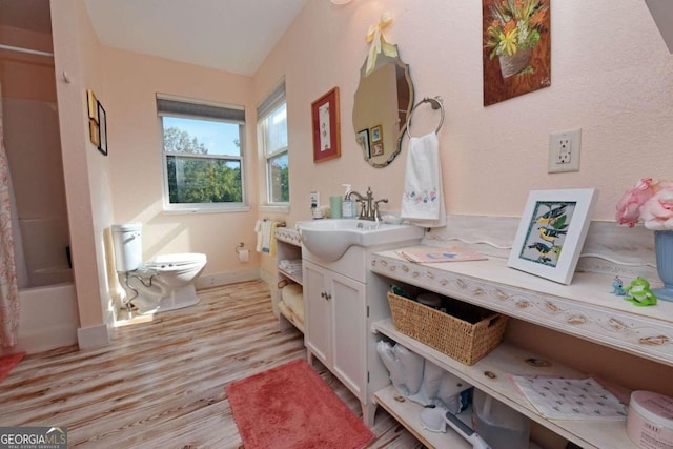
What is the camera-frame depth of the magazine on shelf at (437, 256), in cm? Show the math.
Opposite edges: (401, 255), (484, 255)
Physical span parallel to the image plane ≈ 32.1 cm
Apparent span = 484 - 401 = 83 px
Focal length ≈ 270 px
Distance = focal length · physical span / apparent span = 270 · 32.1 / 83 = 104.4 cm
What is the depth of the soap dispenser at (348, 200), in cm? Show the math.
Opposite edges: (348, 183), (349, 218)
Physical span parallel to the image plane ≈ 21.6 cm
Apparent span = √((349 - 348)² + (218 - 183)²) = 35 px
Distance = focal length · physical span / apparent span = 270 · 21.6 / 35 = 166.6 cm
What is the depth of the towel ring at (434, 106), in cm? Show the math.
Opposite edges: (437, 95), (437, 135)
Physical span parallel to the image plane ≈ 17.5 cm
Apparent span = 135 - 95 = 40 px
Distance = focal length · physical span / apparent span = 270 · 17.5 / 40 = 118.1 cm
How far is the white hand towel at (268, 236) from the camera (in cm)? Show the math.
Opposite edges: (269, 220), (266, 253)
Physical span parallel to the image plane ≈ 34.6 cm
Apparent span = √((269 - 266)² + (253 - 220)²) = 33 px
Distance = focal length · physical span / apparent span = 270 · 34.6 / 33 = 283.1 cm
